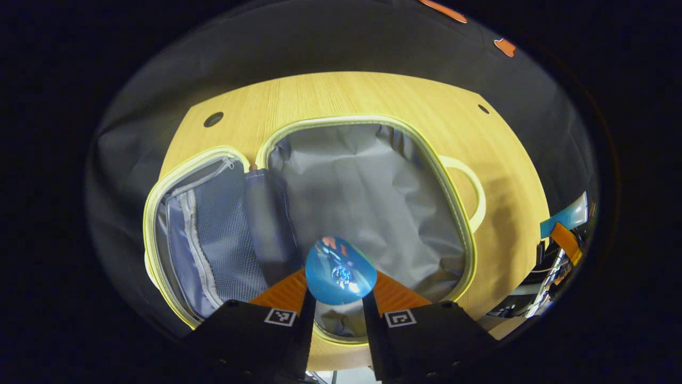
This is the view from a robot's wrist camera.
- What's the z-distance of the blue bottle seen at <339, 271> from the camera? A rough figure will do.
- I'd say 10 cm.
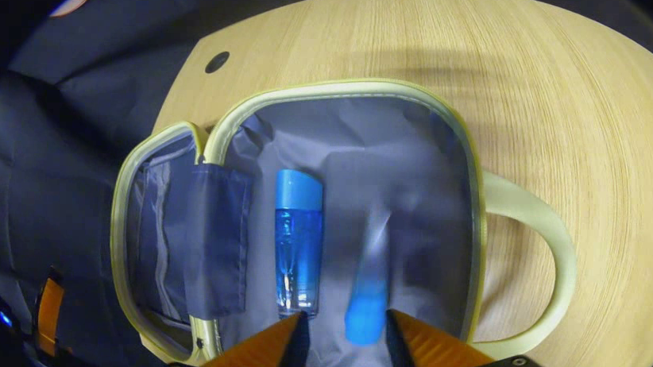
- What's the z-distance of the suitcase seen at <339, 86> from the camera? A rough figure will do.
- I'd say 18 cm.
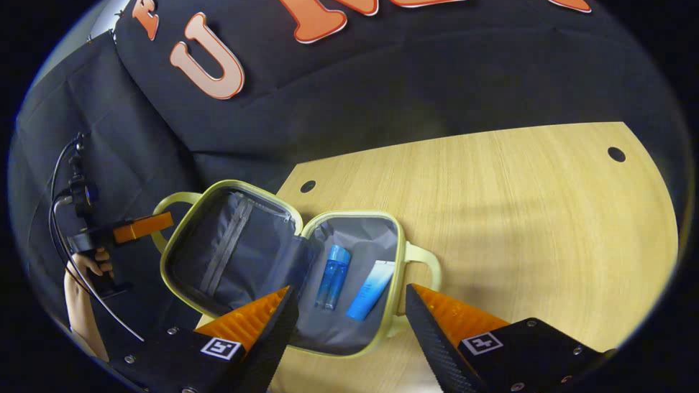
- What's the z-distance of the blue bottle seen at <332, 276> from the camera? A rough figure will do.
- I'd say 39 cm.
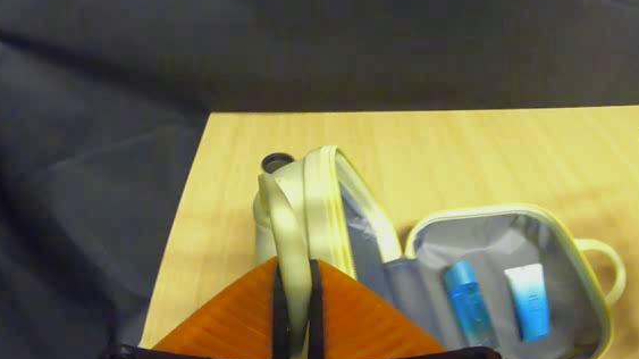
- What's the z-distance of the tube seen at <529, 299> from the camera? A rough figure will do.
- I'd say 39 cm.
